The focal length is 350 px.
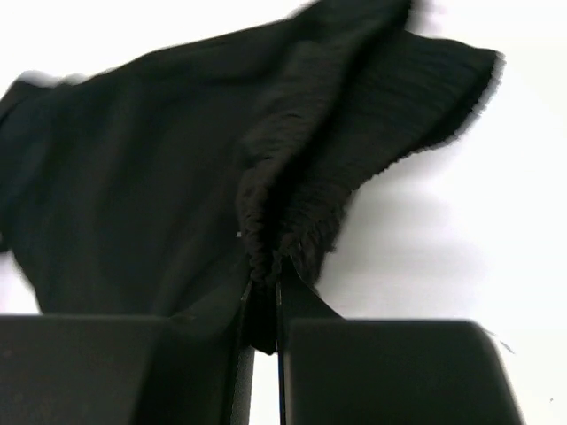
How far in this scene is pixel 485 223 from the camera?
0.253 m

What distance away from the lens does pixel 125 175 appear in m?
0.299

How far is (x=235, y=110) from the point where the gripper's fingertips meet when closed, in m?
0.156

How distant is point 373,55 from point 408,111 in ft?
0.146

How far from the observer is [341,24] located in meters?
0.235

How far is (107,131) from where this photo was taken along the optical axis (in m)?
0.292

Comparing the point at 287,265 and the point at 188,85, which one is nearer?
the point at 287,265

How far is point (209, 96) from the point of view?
270 mm

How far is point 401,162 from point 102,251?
10.82 inches

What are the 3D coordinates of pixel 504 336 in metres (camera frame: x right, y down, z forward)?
(0.174, 0.094, 0.271)

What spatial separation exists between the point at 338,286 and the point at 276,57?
0.185m

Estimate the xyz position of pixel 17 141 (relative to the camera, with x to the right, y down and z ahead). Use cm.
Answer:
(-24.0, -6.9, 30.9)

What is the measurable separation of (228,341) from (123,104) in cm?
27.8

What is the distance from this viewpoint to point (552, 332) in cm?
26.2

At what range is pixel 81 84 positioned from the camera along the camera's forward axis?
0.946 feet

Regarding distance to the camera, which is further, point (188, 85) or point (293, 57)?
point (188, 85)

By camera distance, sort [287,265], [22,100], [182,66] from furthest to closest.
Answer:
[22,100] → [182,66] → [287,265]

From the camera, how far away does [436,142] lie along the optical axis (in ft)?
0.793

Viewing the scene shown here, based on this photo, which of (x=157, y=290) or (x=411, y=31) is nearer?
(x=411, y=31)

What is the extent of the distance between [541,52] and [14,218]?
1.514ft

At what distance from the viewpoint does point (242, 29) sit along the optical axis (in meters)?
0.254

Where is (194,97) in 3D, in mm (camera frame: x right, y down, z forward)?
(-71, -95, 273)

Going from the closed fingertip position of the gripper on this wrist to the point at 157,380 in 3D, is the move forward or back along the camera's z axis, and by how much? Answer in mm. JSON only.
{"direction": "back", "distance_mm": 113}

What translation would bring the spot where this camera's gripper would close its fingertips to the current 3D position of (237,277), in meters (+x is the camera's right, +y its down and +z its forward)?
(-0.008, 0.002, -0.041)

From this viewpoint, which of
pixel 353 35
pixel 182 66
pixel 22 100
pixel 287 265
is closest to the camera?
pixel 287 265

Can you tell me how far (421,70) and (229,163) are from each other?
0.150m

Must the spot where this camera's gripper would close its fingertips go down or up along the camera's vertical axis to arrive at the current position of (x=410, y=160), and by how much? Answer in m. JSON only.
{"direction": "up", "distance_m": 0.058}
